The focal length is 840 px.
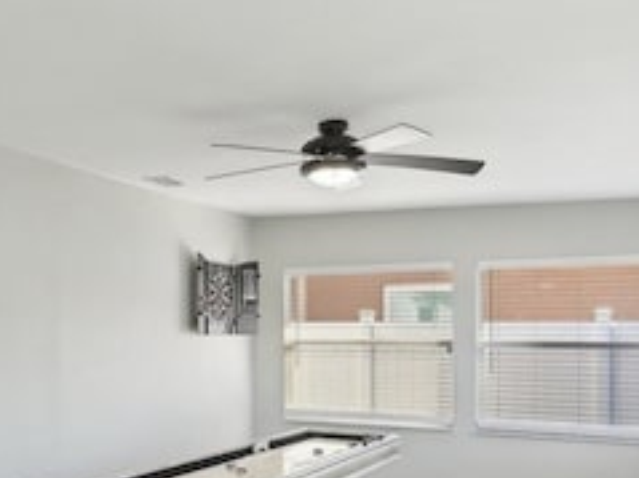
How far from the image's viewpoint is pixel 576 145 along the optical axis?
486 centimetres

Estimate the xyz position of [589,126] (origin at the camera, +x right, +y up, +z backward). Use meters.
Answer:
(1.21, 0.50, -4.48)

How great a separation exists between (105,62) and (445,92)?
1424mm

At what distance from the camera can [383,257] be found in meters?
7.14

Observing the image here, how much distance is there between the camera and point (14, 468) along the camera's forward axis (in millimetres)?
4269

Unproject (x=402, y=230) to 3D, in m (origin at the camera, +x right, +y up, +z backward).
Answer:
(0.61, 0.04, -7.13)

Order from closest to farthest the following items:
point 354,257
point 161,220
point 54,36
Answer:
point 54,36 → point 161,220 → point 354,257

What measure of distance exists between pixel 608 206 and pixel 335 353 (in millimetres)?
2285

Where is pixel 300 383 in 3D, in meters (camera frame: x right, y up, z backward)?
(-0.18, -1.27, -7.44)

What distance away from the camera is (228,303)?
688 centimetres

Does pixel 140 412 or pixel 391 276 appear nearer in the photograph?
pixel 140 412

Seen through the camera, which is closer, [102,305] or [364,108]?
[364,108]

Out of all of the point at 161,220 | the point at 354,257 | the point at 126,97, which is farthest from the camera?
the point at 354,257

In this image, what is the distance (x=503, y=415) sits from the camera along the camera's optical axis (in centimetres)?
679

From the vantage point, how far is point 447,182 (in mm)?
5834

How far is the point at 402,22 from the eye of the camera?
2988 millimetres

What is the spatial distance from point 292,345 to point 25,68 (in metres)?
4.69

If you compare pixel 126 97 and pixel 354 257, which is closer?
pixel 126 97

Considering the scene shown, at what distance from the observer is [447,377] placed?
6954 mm

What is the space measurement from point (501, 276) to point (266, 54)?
413 cm

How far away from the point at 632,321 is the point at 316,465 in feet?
11.0

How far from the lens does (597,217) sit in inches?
263

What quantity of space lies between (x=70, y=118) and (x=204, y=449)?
3.35 m
